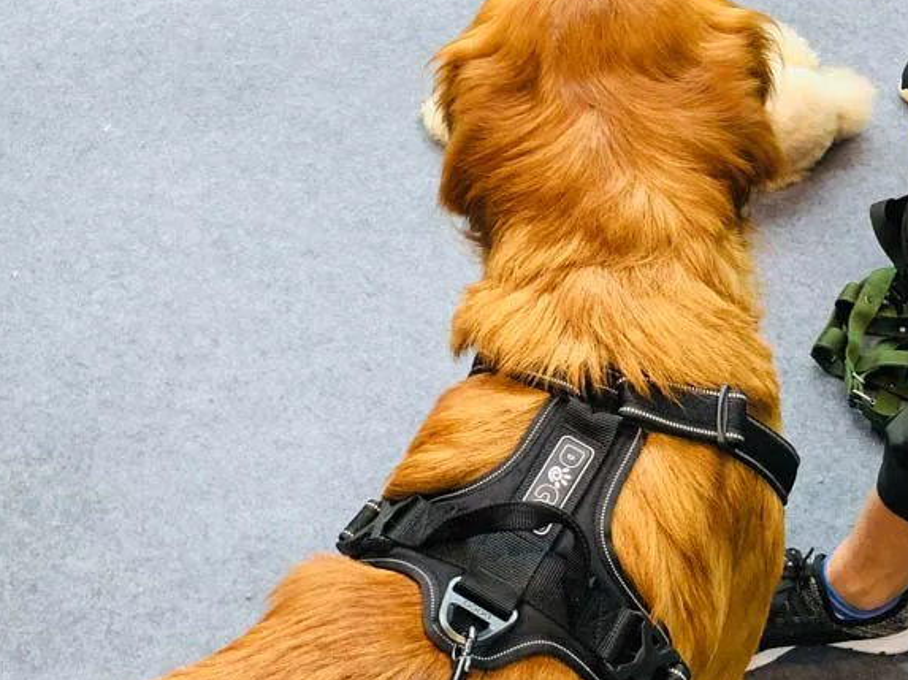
- more distant of the sneaker located at x=829, y=630 / the black dog harness located at x=560, y=544: The sneaker.
- which nearer the point at x=209, y=64 or the point at x=292, y=397: The point at x=292, y=397.
- the point at x=785, y=265 camera range: 7 feet.
- distance camera to the point at x=236, y=541: 6 feet.
- 3D dist the point at x=292, y=397 to the black dog harness located at x=560, y=544: 3 feet.
